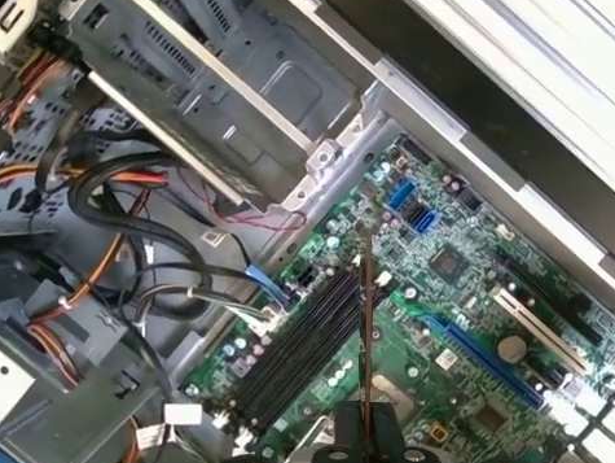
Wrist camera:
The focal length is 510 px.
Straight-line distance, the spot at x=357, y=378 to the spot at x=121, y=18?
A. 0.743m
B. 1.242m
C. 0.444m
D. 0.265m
D

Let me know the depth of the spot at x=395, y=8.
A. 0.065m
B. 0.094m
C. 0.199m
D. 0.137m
C

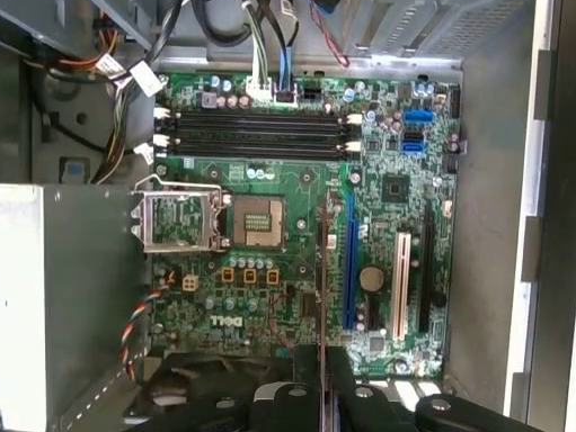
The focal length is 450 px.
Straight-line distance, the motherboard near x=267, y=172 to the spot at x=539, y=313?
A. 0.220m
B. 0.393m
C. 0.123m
A

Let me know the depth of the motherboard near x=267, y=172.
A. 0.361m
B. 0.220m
A

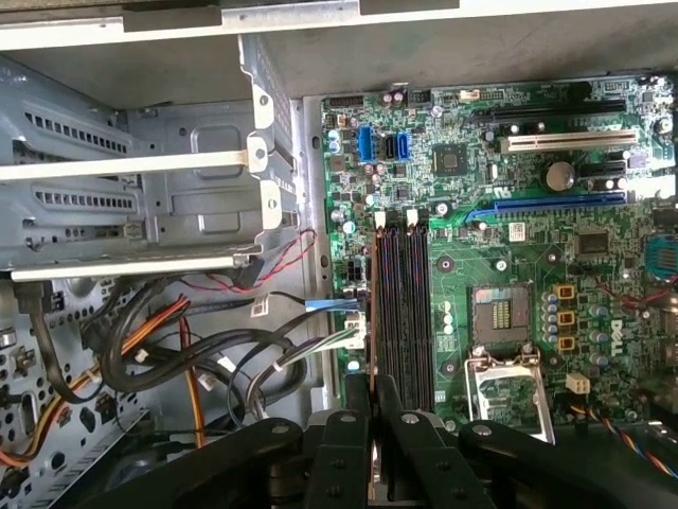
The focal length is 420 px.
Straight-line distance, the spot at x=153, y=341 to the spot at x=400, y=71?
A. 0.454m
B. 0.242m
B

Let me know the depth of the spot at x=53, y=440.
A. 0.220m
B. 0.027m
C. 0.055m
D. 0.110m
A

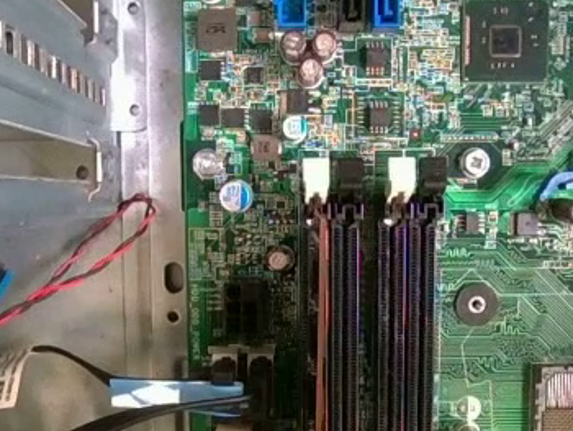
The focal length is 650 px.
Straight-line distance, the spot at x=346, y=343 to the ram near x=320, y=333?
0.009m

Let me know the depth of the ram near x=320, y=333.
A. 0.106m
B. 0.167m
B

